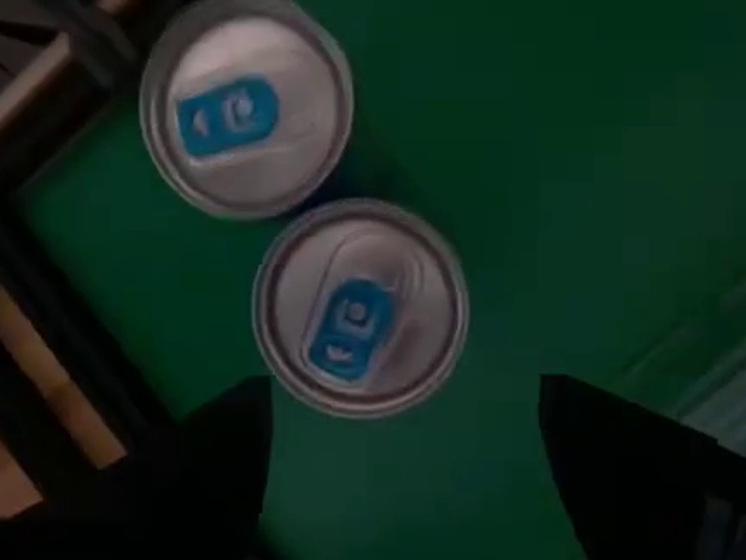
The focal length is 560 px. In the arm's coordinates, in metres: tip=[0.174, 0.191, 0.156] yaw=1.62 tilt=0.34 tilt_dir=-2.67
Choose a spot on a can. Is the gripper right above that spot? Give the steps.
Can: at (358, 287)
Where the gripper would land: (406, 380)
Error right in the image: about -0.011 m
Error up in the image: about 0.022 m
Image right, in the arm's axes = (cos(yaw), sin(yaw)) = (cos(1.62), sin(1.62)) = (-0.049, 0.999)
Image up, in the arm's axes = (-sin(yaw), cos(yaw)) = (-0.999, -0.049)
Move = error right * image right + error up * image up = -0.011 * (-0.049, 0.999) + 0.022 * (-0.999, -0.049) = (-0.021, -0.012) m
Goal = tip + move = (0.174, 0.191) + (-0.021, -0.012) = (0.153, 0.179) m
Length of the move = sqrt((-0.021)^2 + (-0.012)^2) = 0.024 m
Lined up (within 0.02 m)? 0.024 >= 0.02, so no
